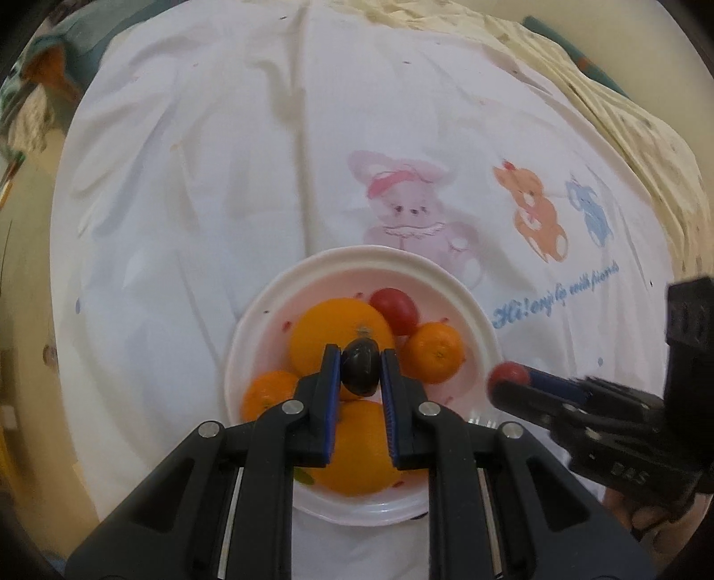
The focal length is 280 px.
depth check: the dark round fruit seen at [360, 365] beyond the white bowl seen at [473, 313]? Yes or no?
No
From where this photo was taken, how far away is the red tomato seen at [394, 307], in m? Digits only.
0.184
Quick one: depth of the point at [507, 274], in m? Digits only.
0.230
please estimate depth for the point at [249, 80]
Measure in m. Digits only.
0.241
If I'm looking through this camera, how far away is the point at [344, 238], in m? Digits only.
0.211
Tell me the distance from the viewpoint to the point at [338, 99]. Measure in m. Digits only.
0.261
So how far away from us is the point at [385, 293] in this picture, in m? Digits only.
0.190
Does the point at [415, 302] fall at a range of less than 0.08 metres from the camera? Yes or no?
No
